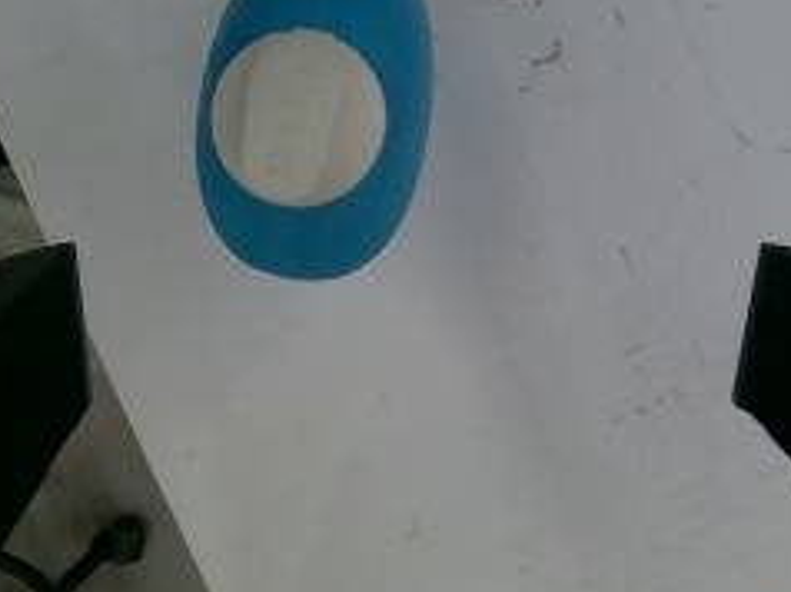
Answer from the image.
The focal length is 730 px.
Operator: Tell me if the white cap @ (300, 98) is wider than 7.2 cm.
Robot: no
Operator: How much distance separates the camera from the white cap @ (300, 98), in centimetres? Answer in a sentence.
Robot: The distance between the lens and the white cap @ (300, 98) is 12.6 cm.
